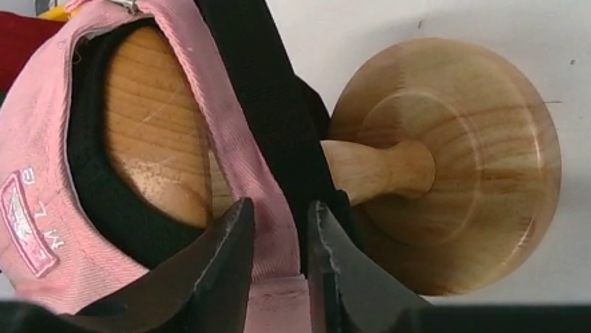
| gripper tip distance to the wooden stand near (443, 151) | 176 mm. |
